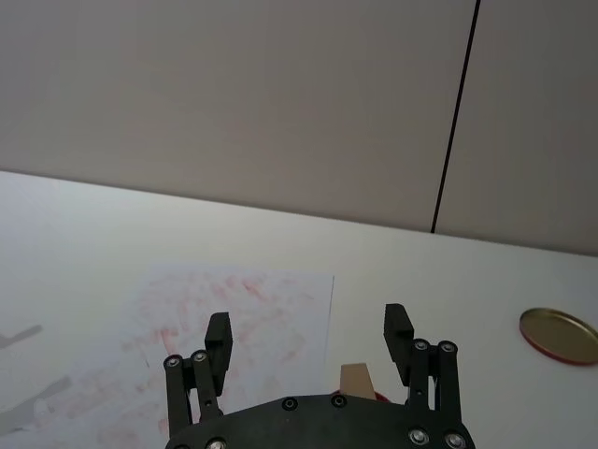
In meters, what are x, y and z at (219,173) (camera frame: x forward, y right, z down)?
(0.541, -0.115, -0.075)

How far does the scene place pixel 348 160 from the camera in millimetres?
476

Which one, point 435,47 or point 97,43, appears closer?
point 435,47

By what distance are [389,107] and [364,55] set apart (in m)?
0.064

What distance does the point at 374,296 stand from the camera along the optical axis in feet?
1.239

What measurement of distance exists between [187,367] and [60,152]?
1.994 ft

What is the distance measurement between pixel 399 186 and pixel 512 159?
130 mm

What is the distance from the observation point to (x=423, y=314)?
0.355 m

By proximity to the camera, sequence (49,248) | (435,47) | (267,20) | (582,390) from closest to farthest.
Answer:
(582,390) < (435,47) < (267,20) < (49,248)

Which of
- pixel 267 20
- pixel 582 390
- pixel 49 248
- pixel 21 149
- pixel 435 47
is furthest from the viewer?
pixel 21 149

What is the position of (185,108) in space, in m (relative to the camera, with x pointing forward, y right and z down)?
(0.506, -0.154, -0.161)

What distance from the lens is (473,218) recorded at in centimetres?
46.5

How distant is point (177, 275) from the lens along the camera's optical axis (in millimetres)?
406

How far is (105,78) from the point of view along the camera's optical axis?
51.8 centimetres

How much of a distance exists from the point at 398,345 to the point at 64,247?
44.7cm

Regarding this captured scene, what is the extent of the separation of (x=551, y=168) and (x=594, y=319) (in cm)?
16.5

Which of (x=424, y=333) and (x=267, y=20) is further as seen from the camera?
(x=267, y=20)

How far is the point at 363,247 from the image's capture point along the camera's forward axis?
457 millimetres

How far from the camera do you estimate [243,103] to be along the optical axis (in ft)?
1.570

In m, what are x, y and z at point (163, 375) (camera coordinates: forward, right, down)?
(0.292, -0.106, 0.120)

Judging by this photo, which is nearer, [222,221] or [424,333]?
[424,333]

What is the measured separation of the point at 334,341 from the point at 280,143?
0.275 m

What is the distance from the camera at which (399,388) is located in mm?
285
